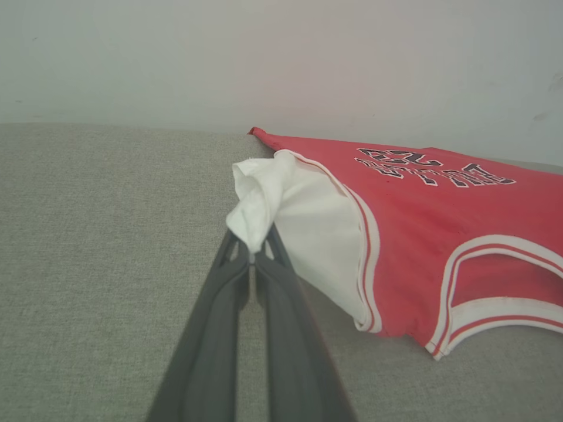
What's the z-distance of point column 134, row 392 from the camera? Reply in plain English.
The distance between the lens and point column 134, row 392 is 16.2 centimeters.
What's the z-distance of point column 463, row 79 from the camera? Reply in plain English.
The distance between the lens and point column 463, row 79 is 58.4 centimeters.
What's the z-distance of point column 115, row 272 from the camera? Reply in plain English.
The distance between the lens and point column 115, row 272 is 20.8 centimeters.
What's the z-distance of point column 417, row 349 from the camera? Reply in plain English.
The distance between the lens and point column 417, row 349 is 21.7 centimeters.
